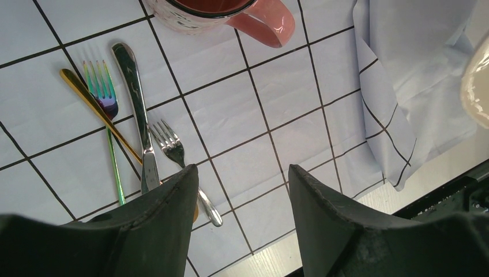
<question>Please tell me the depth of the gold utensil located at (x=67, y=74) as seen from the camera. Roughly is fine. Don't use digits.</question>
<answer>Twenty-three centimetres.</answer>
<question>Figure out whether the gold utensil located at (x=67, y=74) lies left or right of the hand.</question>
<answer>Left.</answer>
<question>How much more must the gripper move forward for its fingers to be level with the silver fork located at (x=167, y=138)? Roughly is fine. Don't use digits.</question>
<answer>Ten centimetres.</answer>
<question>Which way should the end effector shift to line up with the iridescent fork located at (x=104, y=94), left or right?</question>
<answer>Left.</answer>
